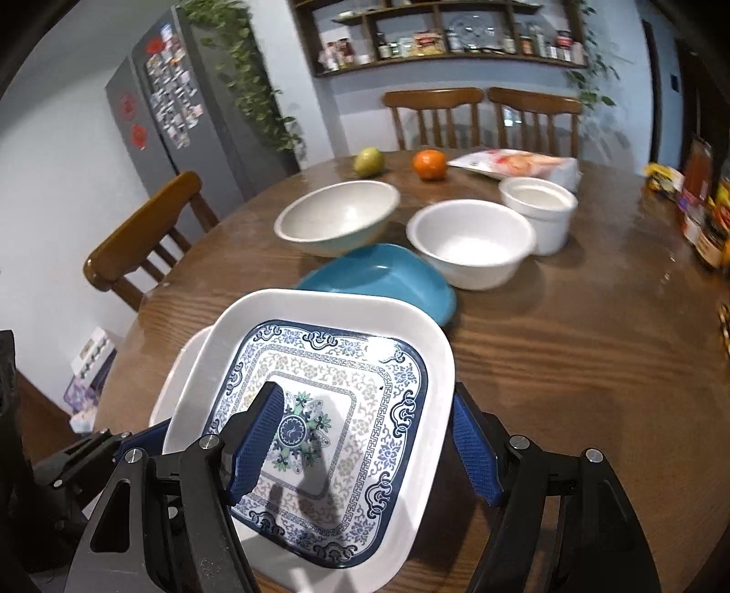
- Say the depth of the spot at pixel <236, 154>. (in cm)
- 102.7 cm
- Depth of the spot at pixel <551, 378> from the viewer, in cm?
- 16.6 cm
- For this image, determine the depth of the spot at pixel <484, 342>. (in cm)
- 20.3 cm
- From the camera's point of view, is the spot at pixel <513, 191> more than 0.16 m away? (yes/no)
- Yes
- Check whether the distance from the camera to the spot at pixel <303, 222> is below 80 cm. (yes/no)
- Yes
